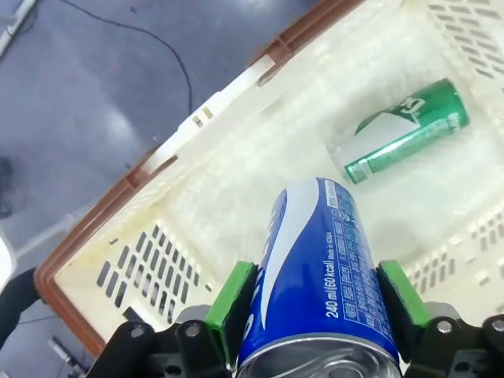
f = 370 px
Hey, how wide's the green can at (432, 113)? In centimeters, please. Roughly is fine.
About 5 centimeters across.
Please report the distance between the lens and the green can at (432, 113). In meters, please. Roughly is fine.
The camera is 0.31 meters from the green can at (432, 113).
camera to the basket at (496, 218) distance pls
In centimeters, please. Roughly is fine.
The depth is 34 centimeters.
